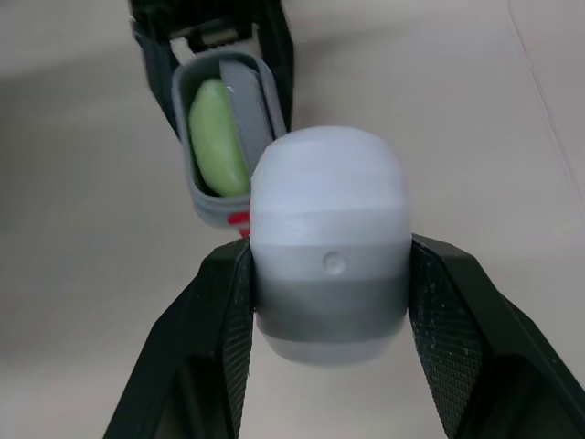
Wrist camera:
Please determine how far apart pixel x=399, y=259 and the lid at x=329, y=230 are. Answer in centimetres. Roughly is fine. Answer: 2 centimeters
How far does the lid at x=329, y=230 lie from the point of view of this shot in centimetres? Roughly is fine. Answer: 8 centimeters
How far away from the viewer does pixel x=292, y=340 sit in centimetres? Roughly is fine. Answer: 9 centimeters
Between pixel x=299, y=137 and pixel x=206, y=282, what's the distance in centimetres? Roughly is fine. Answer: 4 centimeters
What depth does the camera see pixel x=328, y=218 at in centimetres? Roughly is fine. Answer: 8 centimeters
I'd like the distance from the camera to pixel x=218, y=273. Answer in centimetres. Roughly is fine. Answer: 7 centimeters
dist pixel x=292, y=340 to pixel x=241, y=271 in centimetres? Roughly is fine. Answer: 2 centimeters
